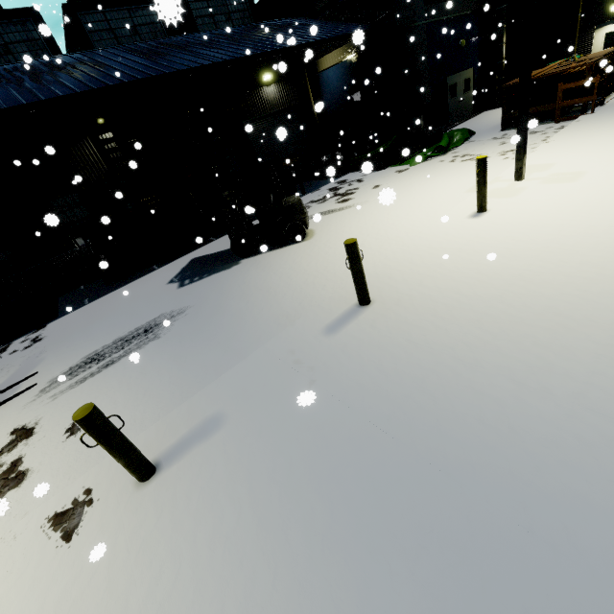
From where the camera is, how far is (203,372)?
5.24 metres

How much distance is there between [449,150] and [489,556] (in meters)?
14.9

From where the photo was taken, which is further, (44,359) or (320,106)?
(44,359)

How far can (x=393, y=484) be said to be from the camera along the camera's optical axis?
273 centimetres

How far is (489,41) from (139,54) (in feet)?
62.8

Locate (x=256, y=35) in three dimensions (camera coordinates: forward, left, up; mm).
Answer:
(14703, 2412, 13026)

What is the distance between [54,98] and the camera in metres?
8.79

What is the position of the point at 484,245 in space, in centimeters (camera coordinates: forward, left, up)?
(571, -331, 115)

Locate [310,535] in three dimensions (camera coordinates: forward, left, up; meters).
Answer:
(2.59, -0.03, -1.93)

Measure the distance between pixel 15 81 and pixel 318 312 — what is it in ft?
44.1

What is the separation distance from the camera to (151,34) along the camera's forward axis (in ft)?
55.8

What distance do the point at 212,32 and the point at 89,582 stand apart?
21166 millimetres

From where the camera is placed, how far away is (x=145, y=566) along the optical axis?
2783 millimetres

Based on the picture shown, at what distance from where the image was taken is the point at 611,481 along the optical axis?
231 centimetres

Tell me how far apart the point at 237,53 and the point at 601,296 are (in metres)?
14.4

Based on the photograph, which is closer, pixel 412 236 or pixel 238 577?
pixel 238 577

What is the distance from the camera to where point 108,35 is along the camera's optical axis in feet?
52.4

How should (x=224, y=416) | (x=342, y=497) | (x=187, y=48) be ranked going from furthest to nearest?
(x=187, y=48) > (x=224, y=416) > (x=342, y=497)

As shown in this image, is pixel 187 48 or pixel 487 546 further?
pixel 187 48

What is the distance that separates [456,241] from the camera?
243 inches

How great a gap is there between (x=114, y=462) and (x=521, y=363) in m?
5.03

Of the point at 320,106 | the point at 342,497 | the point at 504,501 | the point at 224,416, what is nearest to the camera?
the point at 504,501

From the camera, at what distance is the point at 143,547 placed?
2.93 meters
